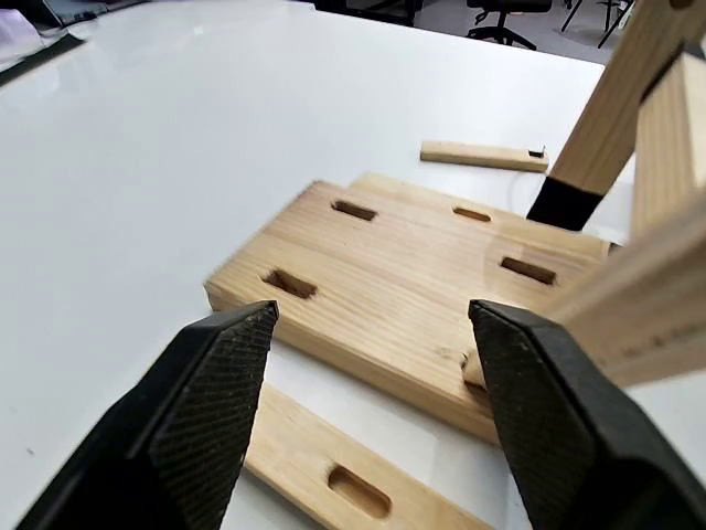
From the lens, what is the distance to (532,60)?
575 millimetres

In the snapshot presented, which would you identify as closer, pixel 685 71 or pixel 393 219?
pixel 685 71

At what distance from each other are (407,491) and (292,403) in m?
0.066

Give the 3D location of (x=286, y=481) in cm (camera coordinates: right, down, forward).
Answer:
(-3.4, 8.5, 14.7)

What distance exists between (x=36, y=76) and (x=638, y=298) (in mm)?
751

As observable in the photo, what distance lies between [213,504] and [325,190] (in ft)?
0.807

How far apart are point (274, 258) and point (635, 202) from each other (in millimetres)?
191

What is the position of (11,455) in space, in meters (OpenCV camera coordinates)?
(-0.187, 0.089, 0.173)

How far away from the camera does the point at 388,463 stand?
0.152 m

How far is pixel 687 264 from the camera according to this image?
6.8 centimetres

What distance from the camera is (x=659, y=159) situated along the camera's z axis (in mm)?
100

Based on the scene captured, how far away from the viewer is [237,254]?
0.229 meters

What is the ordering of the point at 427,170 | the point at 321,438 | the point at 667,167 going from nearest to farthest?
the point at 667,167 < the point at 321,438 < the point at 427,170

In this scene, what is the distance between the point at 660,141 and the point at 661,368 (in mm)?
71

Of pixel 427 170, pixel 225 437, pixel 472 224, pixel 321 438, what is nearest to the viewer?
pixel 225 437

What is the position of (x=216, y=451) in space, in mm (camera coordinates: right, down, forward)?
(-29, 32, 66)

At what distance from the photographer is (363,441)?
17.4cm

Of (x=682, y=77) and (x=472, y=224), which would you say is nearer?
(x=682, y=77)

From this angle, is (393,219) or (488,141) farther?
(488,141)

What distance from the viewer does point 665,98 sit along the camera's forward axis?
11.4 cm

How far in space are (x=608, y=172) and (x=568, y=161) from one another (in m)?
0.024

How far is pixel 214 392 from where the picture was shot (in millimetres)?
65

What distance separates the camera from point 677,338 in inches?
3.17
